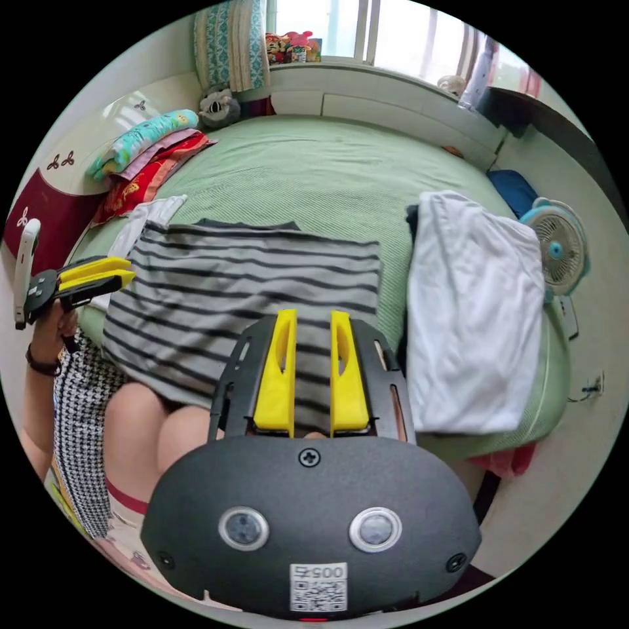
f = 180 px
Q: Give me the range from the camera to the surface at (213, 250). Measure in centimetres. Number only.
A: 28.7
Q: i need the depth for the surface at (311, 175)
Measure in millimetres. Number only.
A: 412
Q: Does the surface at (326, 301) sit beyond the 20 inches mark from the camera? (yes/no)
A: No
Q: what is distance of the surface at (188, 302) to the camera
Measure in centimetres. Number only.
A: 26.6
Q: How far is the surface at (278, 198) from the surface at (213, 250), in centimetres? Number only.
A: 20.4
